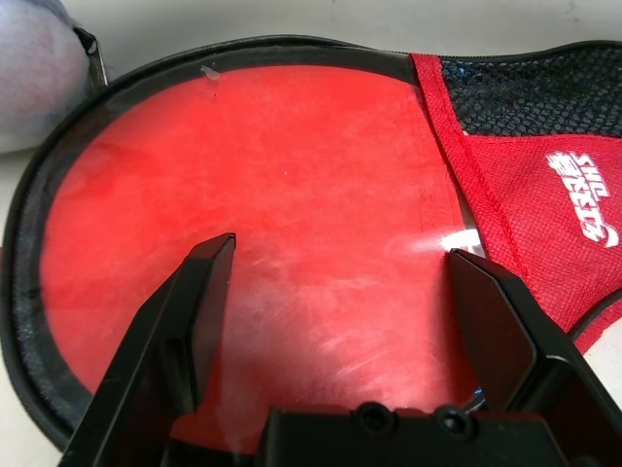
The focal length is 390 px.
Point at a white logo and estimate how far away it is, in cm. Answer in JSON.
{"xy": [585, 199], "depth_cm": 15.2}
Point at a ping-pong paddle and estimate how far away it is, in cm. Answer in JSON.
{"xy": [291, 175], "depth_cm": 14.2}
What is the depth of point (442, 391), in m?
0.113
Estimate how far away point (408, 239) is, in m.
0.133
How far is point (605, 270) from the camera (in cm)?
14.1
